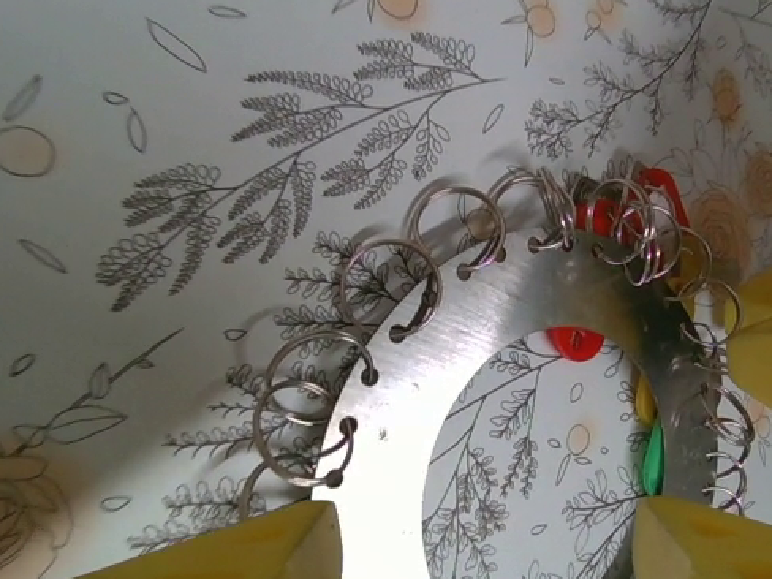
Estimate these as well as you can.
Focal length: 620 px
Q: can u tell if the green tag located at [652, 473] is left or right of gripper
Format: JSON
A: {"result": "right"}
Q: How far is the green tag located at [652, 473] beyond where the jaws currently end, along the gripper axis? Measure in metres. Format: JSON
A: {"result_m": 0.082}
